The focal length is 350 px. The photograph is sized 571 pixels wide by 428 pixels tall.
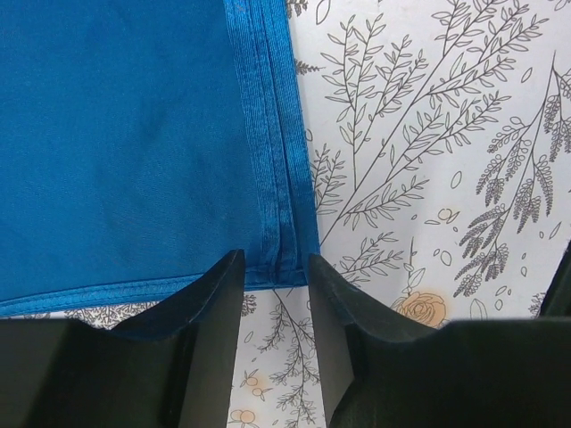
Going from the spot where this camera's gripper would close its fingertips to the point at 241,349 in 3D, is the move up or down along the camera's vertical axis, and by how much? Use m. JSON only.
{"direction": "down", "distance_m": 0.055}

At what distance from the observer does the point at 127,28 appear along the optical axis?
0.130 metres

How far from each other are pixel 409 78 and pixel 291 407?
0.191m

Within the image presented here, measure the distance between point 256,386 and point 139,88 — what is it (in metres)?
0.170

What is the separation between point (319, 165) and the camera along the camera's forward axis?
0.500 feet

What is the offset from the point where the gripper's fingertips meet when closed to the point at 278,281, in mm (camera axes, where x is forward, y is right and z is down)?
(12, 2, 11)

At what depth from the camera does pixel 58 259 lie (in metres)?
0.170

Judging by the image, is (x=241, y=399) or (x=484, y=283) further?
(x=241, y=399)

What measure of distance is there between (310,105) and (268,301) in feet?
0.323

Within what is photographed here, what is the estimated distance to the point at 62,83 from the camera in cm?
13.8

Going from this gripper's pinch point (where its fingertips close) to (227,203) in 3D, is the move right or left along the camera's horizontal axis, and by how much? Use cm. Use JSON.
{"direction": "left", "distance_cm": 2.1}

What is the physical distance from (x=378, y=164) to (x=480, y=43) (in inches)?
2.31

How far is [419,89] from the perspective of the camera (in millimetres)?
139

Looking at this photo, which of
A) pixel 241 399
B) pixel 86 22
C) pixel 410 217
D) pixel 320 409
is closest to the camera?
pixel 320 409

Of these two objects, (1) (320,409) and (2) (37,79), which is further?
(2) (37,79)

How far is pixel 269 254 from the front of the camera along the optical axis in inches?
6.24

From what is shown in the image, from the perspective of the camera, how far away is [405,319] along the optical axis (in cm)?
7.7

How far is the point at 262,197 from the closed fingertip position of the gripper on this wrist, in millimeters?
27

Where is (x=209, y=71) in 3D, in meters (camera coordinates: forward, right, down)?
(0.135, -0.027, -0.056)

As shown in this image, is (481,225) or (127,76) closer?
(127,76)

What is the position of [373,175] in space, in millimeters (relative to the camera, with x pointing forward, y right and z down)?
(154, 42, -18)

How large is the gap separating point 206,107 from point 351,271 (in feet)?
0.332

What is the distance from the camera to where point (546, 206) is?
0.158 meters

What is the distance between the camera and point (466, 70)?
0.136m

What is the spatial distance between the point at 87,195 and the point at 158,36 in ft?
0.250

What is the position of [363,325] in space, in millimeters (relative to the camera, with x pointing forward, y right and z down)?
(72, 18, 22)

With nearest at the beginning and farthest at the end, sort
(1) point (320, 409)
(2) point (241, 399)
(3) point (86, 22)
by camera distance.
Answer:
(1) point (320, 409)
(3) point (86, 22)
(2) point (241, 399)
